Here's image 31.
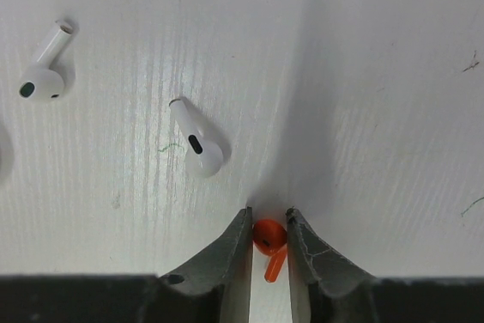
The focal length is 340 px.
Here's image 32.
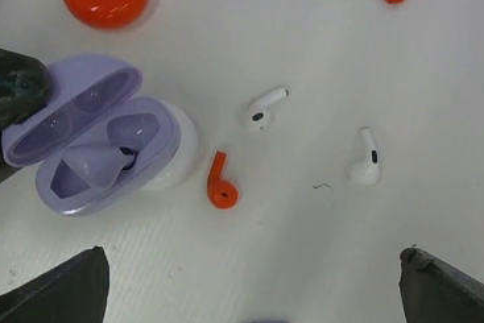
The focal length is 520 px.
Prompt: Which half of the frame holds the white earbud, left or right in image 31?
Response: left

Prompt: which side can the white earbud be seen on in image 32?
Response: right

